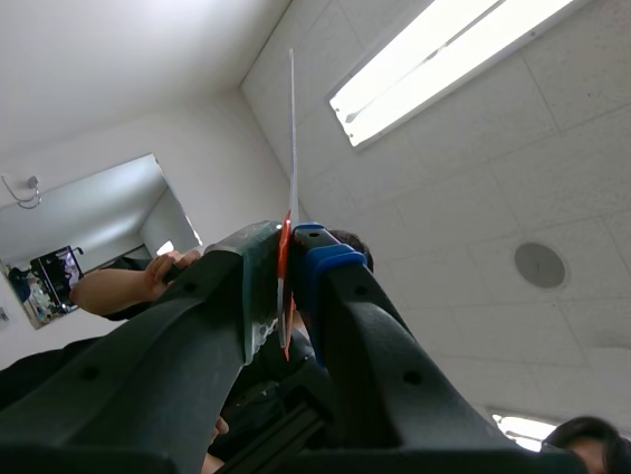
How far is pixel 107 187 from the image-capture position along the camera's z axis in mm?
2426

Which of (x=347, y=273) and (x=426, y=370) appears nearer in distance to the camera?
(x=426, y=370)

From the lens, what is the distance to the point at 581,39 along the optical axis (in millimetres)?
1117

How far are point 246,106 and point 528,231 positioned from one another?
1.88 meters

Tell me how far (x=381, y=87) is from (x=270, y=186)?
1.17 m

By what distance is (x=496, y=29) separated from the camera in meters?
1.28

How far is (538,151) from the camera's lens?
4.458 ft

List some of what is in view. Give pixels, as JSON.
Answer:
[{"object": "thin strip", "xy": [284, 296]}]

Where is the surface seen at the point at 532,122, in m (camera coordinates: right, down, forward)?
(0.679, -0.359, 1.332)

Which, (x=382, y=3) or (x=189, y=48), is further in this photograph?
(x=189, y=48)

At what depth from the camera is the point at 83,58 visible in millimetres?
1686

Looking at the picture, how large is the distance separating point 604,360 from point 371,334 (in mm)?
1821

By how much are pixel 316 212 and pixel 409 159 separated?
94.3 centimetres

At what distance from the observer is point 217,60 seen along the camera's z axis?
2233 millimetres

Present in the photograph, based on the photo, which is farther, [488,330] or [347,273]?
[488,330]

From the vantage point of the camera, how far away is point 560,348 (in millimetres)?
1659

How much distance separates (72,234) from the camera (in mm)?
2398

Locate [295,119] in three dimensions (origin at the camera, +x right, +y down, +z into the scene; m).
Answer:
(-0.110, -0.648, 2.390)
